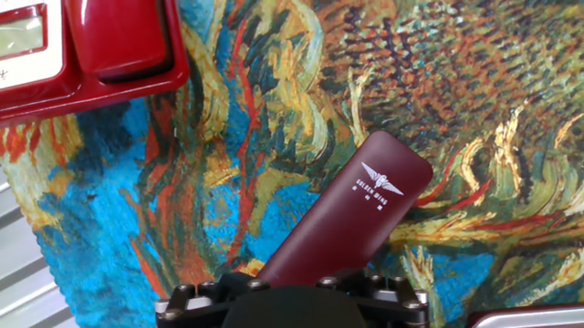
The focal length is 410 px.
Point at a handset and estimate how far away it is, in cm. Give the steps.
Location: (119, 26)
Edges: (74, 44), (167, 28)
Apparent size = sqrt((167 - 74)**2 + (44 - 28)**2) = 94 px
Physical size ~ 4.9 cm
Depth = focal length * physical size / apparent size = 410 * 4.9 / 94 = 21.4 cm
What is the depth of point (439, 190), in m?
0.282
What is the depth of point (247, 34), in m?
0.286
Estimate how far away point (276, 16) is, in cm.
28.6
